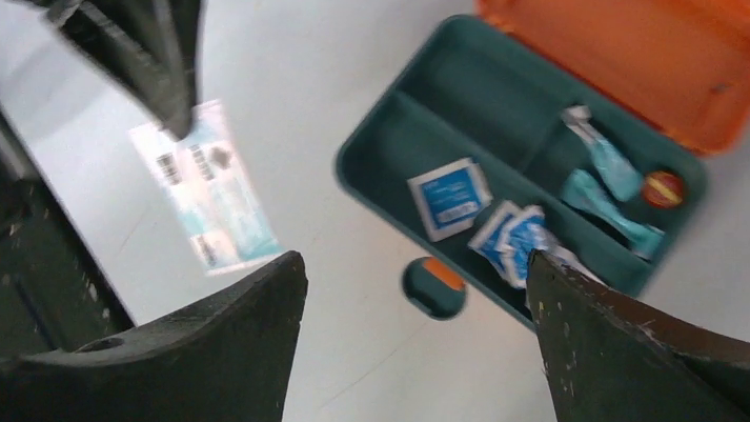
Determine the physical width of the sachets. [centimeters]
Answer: 5
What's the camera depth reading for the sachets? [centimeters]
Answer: 32
